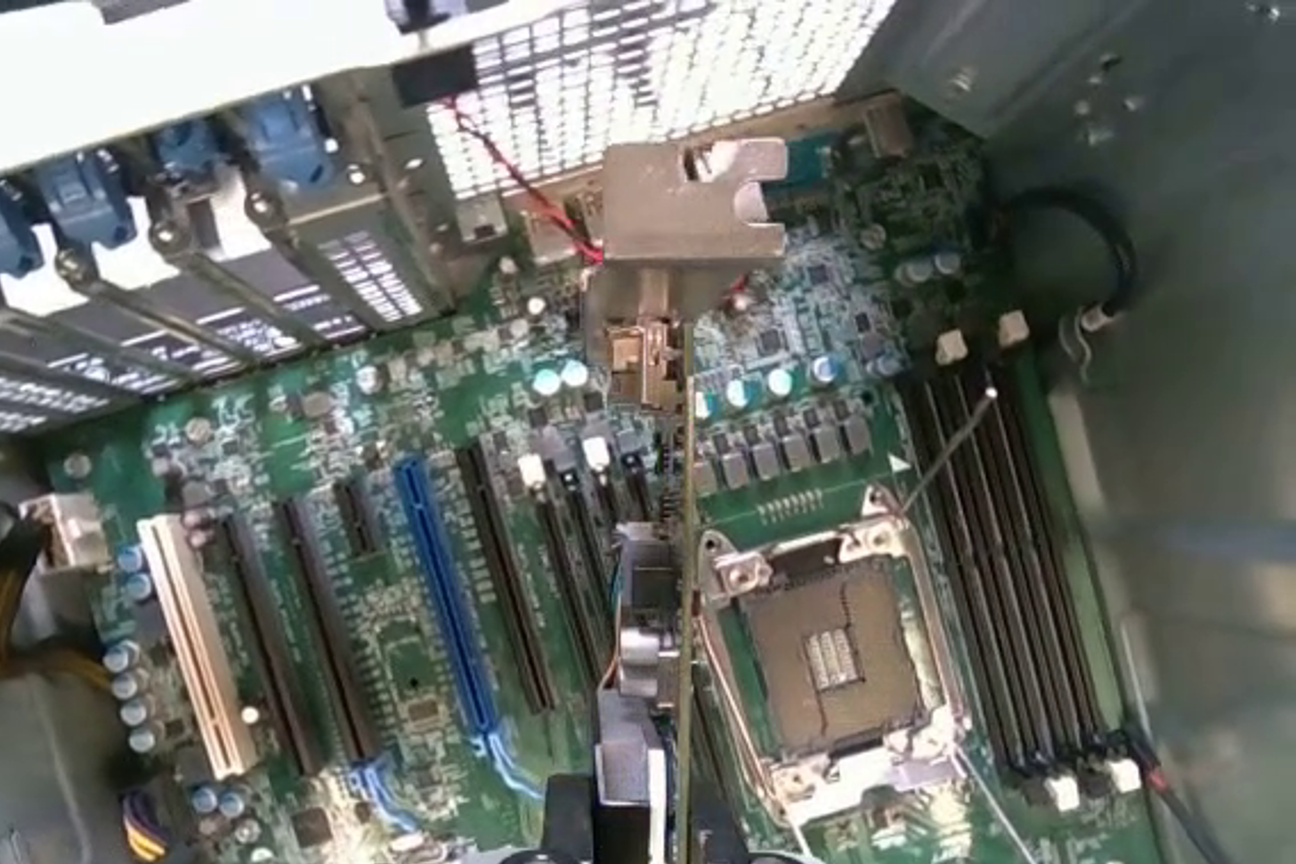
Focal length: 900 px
Question: What's the actual width across the processor chip at column 836, row 666? Answer in m. Just the number.
Answer: 0.048

Question: Give the 3D distance separating the motherboard at column 354, row 593 and the processor chip at column 836, row 666. Answer in m. Just the number.
Answer: 0.161

Question: the depth at the processor chip at column 836, row 666? Answer in m. Just the number.
Answer: 0.296

